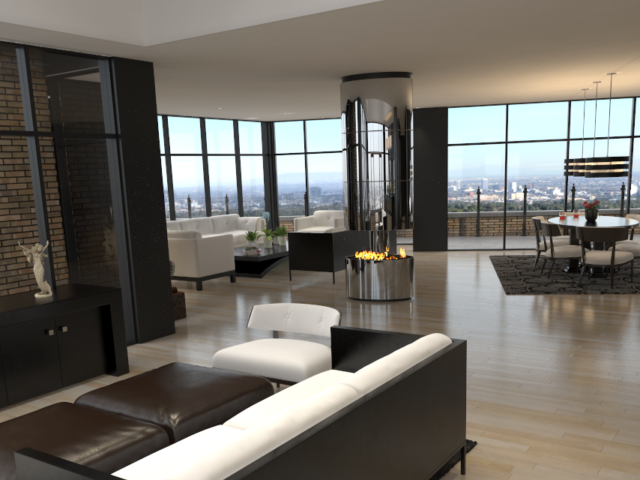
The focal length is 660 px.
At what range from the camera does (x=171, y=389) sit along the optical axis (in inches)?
141

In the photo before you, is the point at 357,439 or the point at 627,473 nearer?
the point at 357,439

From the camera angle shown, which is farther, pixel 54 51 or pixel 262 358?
pixel 54 51

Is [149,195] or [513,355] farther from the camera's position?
[149,195]

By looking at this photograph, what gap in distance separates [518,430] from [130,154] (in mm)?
4384

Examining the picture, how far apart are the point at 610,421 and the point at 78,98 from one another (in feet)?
16.7

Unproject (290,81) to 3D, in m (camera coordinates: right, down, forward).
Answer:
(-0.37, -1.95, 8.46)

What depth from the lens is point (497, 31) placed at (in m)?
5.86

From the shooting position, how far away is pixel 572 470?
3467mm

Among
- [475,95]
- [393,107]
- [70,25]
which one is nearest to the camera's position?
[70,25]

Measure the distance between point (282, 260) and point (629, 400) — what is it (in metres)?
7.09

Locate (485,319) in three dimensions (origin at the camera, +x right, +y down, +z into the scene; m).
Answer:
(1.79, 0.86, 7.12)

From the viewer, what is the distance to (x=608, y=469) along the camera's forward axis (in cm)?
346

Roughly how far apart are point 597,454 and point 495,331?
292 centimetres

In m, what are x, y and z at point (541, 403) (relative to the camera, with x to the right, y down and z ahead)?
(1.54, 1.13, 4.51)

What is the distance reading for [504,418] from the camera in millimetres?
4241

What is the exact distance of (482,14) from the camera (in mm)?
5177

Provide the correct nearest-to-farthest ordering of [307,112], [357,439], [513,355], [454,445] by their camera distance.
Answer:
[357,439], [454,445], [513,355], [307,112]

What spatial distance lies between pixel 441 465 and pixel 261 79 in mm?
6032

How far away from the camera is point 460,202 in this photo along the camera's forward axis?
13.0 metres

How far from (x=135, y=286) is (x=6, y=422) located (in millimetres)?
3366

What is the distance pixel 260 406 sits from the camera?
317cm

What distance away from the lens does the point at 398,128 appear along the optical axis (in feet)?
26.4
